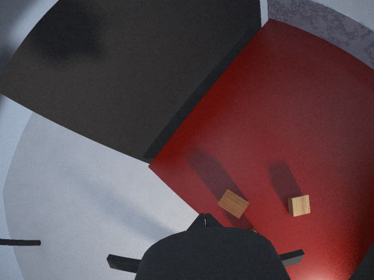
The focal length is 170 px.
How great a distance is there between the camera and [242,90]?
55.3 centimetres

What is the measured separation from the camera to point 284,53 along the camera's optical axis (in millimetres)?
543

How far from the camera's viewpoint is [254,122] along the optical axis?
506 millimetres

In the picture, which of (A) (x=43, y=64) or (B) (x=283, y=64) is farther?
(B) (x=283, y=64)

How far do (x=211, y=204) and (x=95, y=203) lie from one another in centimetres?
139.9

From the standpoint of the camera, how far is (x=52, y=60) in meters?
0.231

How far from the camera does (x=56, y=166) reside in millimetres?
1830

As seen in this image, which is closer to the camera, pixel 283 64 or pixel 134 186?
pixel 283 64

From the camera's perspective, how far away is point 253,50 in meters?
0.594

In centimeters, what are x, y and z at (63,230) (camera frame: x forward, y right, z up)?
(146.1, -147.1, -108.1)

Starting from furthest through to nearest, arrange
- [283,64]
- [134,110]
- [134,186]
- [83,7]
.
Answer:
1. [134,186]
2. [283,64]
3. [134,110]
4. [83,7]

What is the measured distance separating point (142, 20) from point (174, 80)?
0.231 meters

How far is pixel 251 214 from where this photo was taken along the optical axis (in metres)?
0.423

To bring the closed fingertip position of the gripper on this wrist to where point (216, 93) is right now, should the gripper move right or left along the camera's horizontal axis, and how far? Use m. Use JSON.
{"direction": "right", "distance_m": 0.088}

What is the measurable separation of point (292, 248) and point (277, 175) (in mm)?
225

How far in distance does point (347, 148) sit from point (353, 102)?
0.183 meters

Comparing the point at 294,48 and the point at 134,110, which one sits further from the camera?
the point at 294,48

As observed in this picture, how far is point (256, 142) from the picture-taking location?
484 millimetres

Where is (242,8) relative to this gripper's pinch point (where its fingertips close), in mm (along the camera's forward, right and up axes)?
(395, 218, 620)

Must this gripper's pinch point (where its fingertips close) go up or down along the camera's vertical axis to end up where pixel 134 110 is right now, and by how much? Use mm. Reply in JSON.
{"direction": "up", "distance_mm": 154}

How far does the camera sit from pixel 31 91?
0.225m

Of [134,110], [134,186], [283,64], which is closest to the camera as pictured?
[134,110]

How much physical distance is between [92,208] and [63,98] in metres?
1.500

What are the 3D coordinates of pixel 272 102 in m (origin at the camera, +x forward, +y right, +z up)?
(0.504, 0.281, 0.124)

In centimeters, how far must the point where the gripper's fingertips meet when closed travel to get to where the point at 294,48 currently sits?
73.1

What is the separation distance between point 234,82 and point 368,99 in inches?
21.76

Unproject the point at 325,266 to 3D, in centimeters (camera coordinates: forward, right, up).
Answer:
(28.2, 40.6, -37.0)
